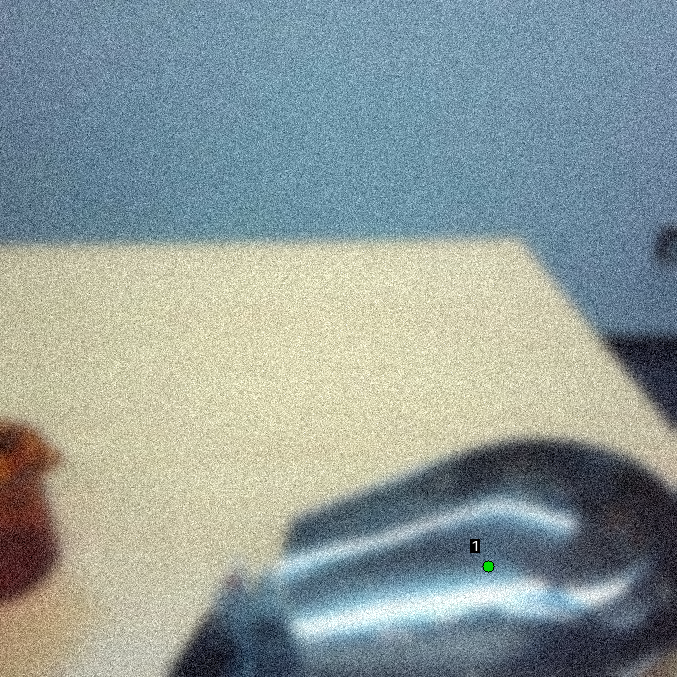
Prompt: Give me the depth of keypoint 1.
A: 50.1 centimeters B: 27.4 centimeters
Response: B: 27.4 centimeters

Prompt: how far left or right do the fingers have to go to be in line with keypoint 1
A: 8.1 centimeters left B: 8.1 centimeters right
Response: B: 8.1 centimeters right

